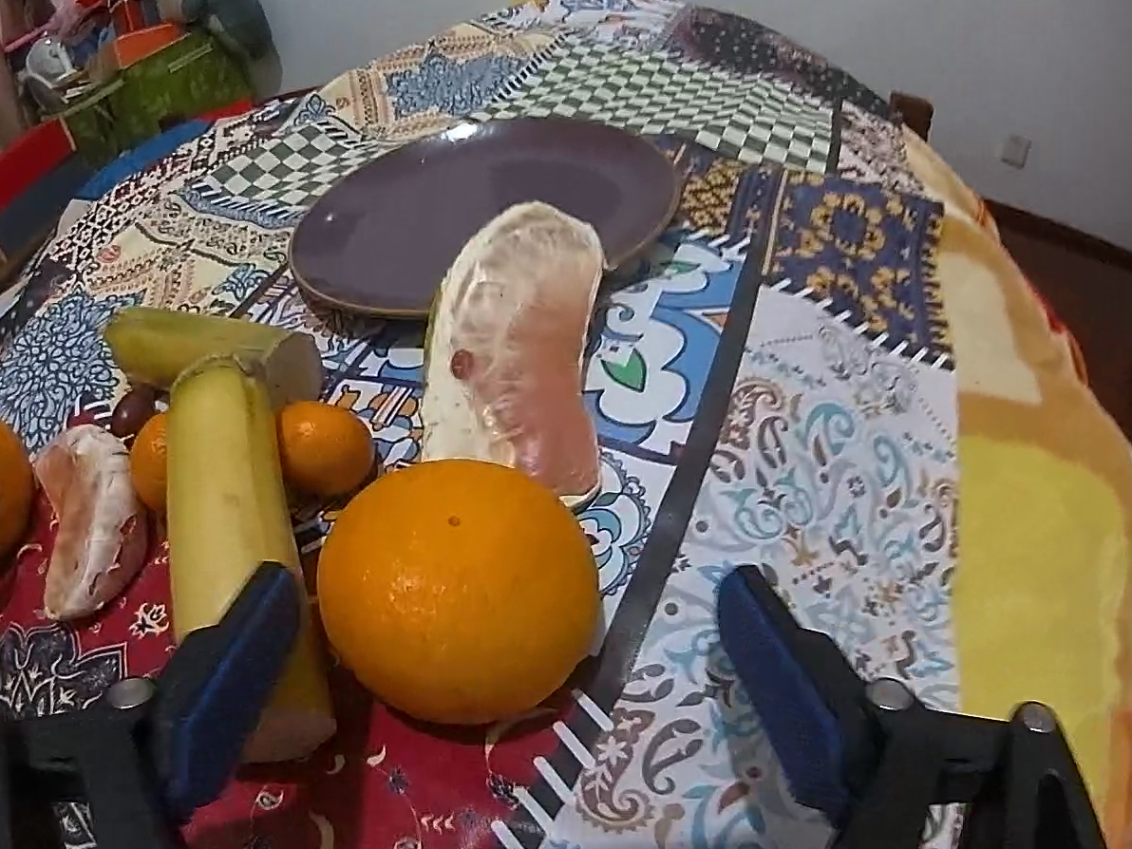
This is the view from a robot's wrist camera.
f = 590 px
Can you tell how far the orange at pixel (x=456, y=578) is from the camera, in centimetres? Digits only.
11.0
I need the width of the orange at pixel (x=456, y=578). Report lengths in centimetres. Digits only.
6.0
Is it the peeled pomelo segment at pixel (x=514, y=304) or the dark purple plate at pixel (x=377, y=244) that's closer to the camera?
peeled pomelo segment
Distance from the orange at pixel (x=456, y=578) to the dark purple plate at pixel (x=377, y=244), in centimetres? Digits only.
21.5
